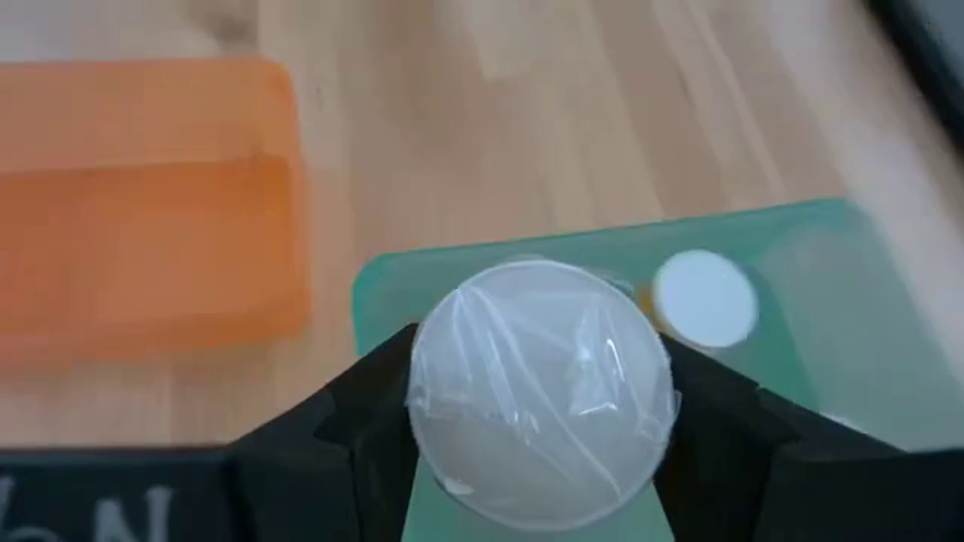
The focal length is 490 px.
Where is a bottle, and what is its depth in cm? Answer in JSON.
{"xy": [539, 395], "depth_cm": 7.9}
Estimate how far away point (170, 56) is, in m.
0.30
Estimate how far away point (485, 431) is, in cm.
7.8
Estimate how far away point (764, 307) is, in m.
0.29
